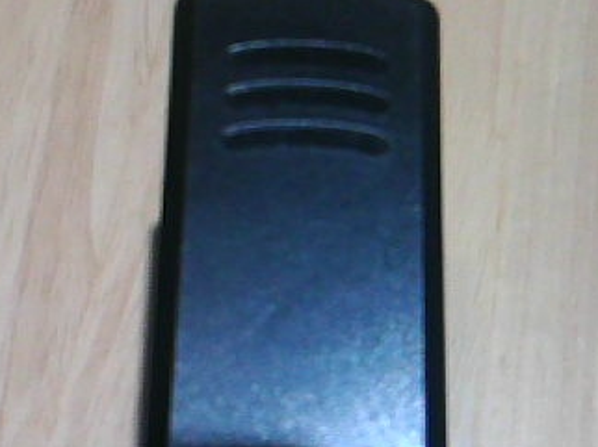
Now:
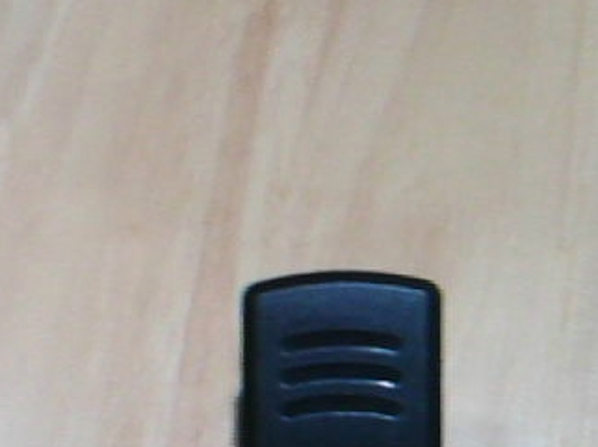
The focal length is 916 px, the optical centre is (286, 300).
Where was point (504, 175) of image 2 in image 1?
hidden
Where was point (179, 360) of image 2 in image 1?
[16, 266]
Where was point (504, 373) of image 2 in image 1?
hidden
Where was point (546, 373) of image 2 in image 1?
[481, 280]
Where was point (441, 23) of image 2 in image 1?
out of view
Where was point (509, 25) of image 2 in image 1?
out of view
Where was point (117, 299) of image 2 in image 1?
out of view
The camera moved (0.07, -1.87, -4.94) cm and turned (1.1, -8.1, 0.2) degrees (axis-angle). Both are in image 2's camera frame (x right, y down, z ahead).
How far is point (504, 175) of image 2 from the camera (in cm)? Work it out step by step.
Match in image 1: hidden, so can't triangulate
Depth ~ 24.8 cm
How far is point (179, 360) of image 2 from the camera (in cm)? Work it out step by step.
Match in image 1: (16, 266)
Lens distortion: small
Corrected for the turn = (16, 266) rotated by (-1.1, 8.1, -0.2) degrees = (152, 285)
Disparity in y = 285 - 360 = -75 px
Pixels from centre = 285 - 300 = -15 px
Depth = (focal length * move down - pixels from centre * move ahead) / disparity = (916 * (-1.87) - (-15) * (-4.94)) / (-75) = (-1712.92 - 74.1) / (-75) = -1787.02 / (-75) = 23.8 cm
